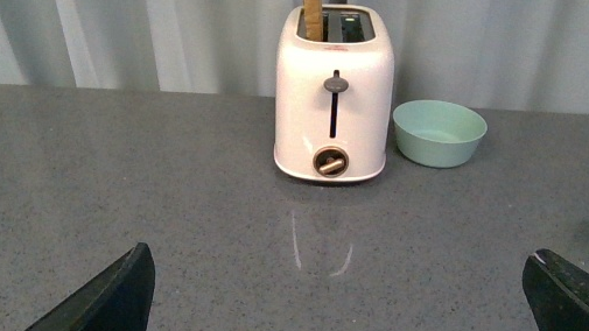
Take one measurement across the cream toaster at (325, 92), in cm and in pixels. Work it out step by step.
Physical size ≈ 12.3 cm
Edges: (277, 91), (391, 95)
Size in pixels = √((391 - 277)² + (95 - 91)²) = 114 px
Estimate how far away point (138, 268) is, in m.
0.092
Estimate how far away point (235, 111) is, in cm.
74.1
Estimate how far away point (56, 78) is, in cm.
82.8
